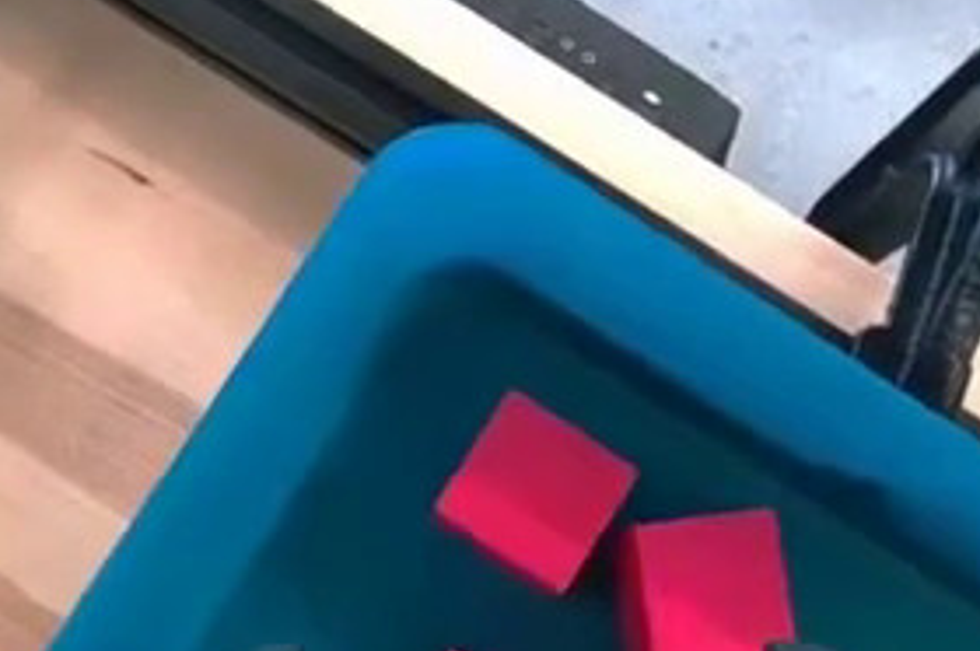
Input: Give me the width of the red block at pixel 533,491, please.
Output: 3.0 cm.
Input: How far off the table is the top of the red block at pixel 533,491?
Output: 3.4 cm.
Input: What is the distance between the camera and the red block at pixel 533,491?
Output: 22.7 cm.
